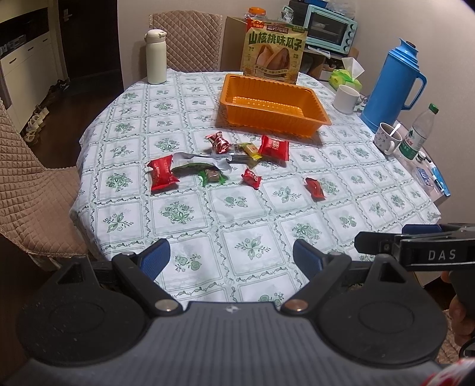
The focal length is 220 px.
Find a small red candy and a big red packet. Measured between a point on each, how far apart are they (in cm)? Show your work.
Small red candy: pixel (251, 178), depth ≈ 40.5 cm
Big red packet: pixel (273, 147), depth ≈ 44.1 cm
Gap in the image plane ≈ 8.2 cm
Depth gap = 44.1 - 40.5 = 3.6 cm
Total distance = √(gap in the image plane² + depth gap²) = √(8.2² + 3.6²) = 9.0 cm
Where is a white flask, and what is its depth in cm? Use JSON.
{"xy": [156, 56], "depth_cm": 58.5}
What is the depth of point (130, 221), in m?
0.33
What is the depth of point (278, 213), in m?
0.38
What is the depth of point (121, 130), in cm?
47.8
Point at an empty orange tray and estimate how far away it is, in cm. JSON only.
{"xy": [308, 95], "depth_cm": 61.6}
